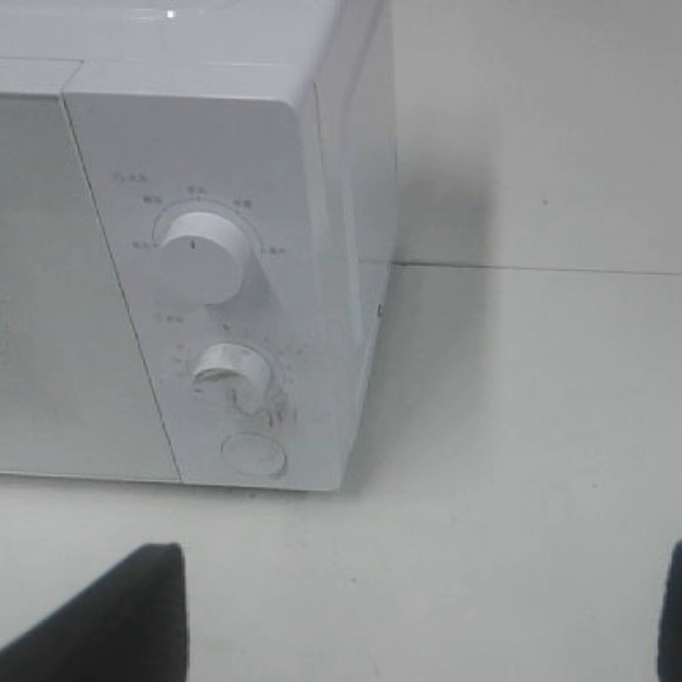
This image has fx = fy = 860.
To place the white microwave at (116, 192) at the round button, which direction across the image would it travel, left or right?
Right
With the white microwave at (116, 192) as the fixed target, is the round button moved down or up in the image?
Up
